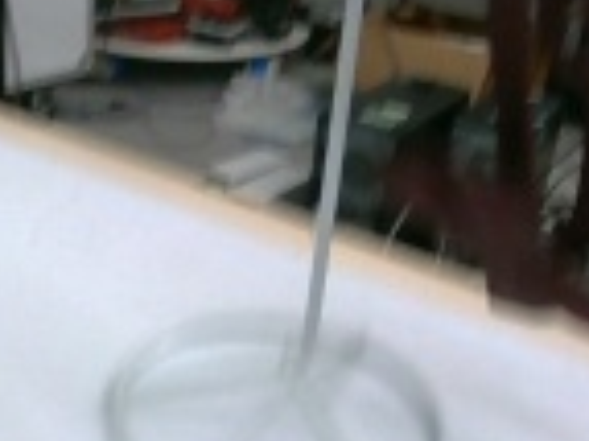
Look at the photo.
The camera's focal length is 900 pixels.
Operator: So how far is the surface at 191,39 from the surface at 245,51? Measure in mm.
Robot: 191 millimeters
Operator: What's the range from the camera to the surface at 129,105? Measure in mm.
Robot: 2741 millimeters
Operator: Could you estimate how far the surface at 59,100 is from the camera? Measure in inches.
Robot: 106.9 inches
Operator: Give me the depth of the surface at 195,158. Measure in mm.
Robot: 2392 millimeters
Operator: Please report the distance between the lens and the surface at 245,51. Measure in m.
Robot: 3.013 meters
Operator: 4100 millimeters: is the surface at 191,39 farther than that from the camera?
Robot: no
